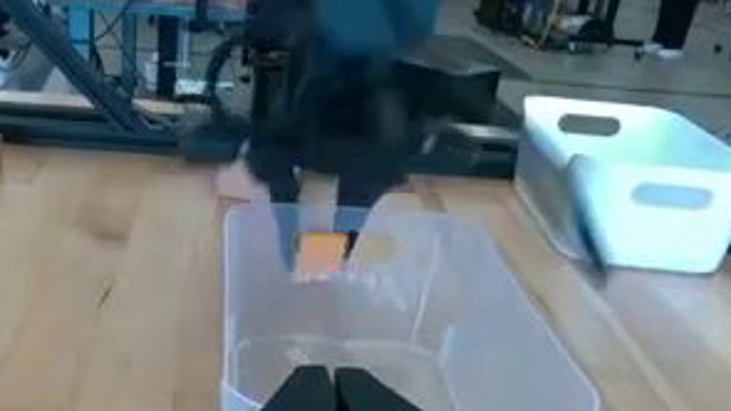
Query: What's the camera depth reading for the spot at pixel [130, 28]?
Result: 74.8 in
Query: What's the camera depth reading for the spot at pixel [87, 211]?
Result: 23.4 in
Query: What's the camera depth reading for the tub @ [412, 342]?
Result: 18.9 in
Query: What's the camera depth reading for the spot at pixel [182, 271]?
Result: 20.9 in
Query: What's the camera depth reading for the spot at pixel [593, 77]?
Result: 159.2 in
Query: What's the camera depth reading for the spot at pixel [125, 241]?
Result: 22.0 in
